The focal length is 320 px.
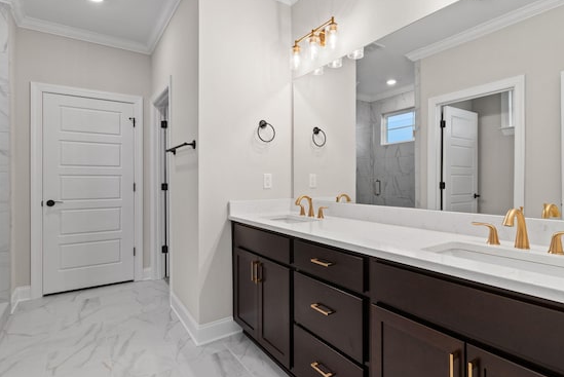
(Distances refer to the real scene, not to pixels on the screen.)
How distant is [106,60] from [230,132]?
6.95 ft

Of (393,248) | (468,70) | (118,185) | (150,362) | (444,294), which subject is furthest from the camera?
(118,185)

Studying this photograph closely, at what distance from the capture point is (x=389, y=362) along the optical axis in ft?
3.66

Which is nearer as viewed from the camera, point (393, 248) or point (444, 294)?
point (444, 294)

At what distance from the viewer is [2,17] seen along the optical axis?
2.82 metres

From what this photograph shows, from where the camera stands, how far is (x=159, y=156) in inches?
145

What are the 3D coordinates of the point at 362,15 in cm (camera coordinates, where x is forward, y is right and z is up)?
(203, 51, 109)

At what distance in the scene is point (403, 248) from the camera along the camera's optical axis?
1.18m

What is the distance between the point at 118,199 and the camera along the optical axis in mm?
3557

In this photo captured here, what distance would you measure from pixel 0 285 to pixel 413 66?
348 centimetres

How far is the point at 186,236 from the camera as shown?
2.52m

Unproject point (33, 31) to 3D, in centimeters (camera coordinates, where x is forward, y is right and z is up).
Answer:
(321, -237, 150)

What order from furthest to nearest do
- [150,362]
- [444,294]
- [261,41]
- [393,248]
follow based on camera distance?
[261,41], [150,362], [393,248], [444,294]

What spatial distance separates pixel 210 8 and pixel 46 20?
197cm

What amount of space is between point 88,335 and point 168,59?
2.35 metres

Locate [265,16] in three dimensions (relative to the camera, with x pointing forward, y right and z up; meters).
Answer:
(2.52, -0.12, 1.32)

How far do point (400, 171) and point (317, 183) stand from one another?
2.36 feet

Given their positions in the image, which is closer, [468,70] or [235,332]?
[468,70]

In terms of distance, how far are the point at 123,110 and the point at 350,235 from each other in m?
3.10

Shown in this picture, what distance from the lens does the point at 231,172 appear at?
2352mm

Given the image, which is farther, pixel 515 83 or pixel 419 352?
pixel 515 83

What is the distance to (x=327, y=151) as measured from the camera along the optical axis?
2.39 meters

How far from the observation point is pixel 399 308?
3.59 feet
